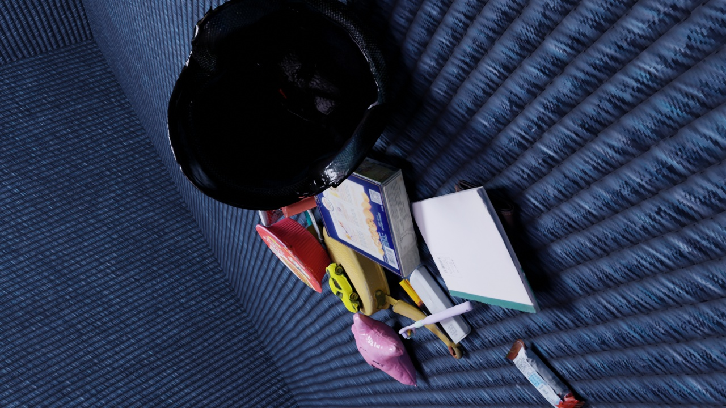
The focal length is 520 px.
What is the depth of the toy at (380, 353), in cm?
101.2
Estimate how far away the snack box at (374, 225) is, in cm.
79.2
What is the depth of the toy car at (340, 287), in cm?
97.8
